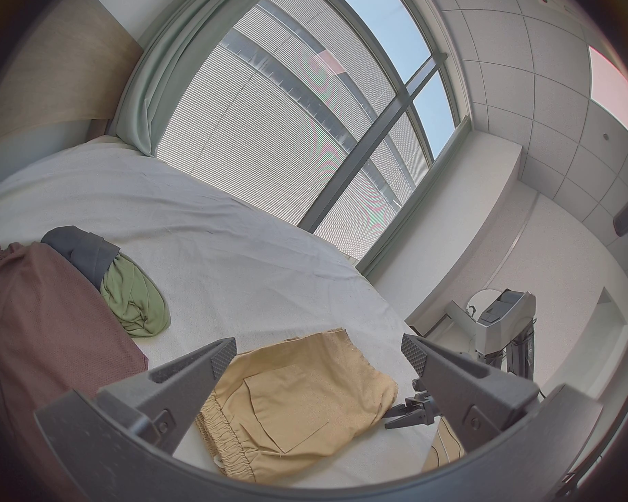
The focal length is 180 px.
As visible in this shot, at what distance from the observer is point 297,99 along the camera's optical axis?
3.281 feet

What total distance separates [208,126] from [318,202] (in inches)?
41.81

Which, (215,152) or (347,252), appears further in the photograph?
(347,252)

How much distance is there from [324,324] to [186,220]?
544mm

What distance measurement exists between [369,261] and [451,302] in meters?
1.22

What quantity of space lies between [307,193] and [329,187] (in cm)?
20.6

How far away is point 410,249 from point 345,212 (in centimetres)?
98.9

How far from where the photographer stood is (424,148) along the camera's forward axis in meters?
1.82

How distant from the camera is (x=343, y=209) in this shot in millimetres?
1713

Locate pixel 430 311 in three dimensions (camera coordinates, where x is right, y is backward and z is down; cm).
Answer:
(162.1, -213.0, 84.2)

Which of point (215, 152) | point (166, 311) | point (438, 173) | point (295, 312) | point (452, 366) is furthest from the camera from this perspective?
point (438, 173)

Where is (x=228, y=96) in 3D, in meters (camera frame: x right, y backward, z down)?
(-0.511, -0.782, -0.923)

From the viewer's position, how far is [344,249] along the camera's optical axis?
204.9 cm

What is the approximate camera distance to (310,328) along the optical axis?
458 mm

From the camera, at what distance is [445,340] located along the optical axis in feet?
6.22

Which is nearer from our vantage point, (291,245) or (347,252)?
(291,245)

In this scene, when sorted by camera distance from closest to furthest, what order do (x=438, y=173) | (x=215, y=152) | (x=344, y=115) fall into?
1. (x=215, y=152)
2. (x=344, y=115)
3. (x=438, y=173)

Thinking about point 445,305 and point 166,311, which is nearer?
point 166,311

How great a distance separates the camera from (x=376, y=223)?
208.2cm

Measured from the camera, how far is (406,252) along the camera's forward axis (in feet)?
6.70

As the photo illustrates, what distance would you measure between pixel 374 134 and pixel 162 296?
1757 mm

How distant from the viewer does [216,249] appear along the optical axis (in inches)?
19.20

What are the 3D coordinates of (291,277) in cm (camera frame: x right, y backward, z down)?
(-8.3, -65.3, 10.0)
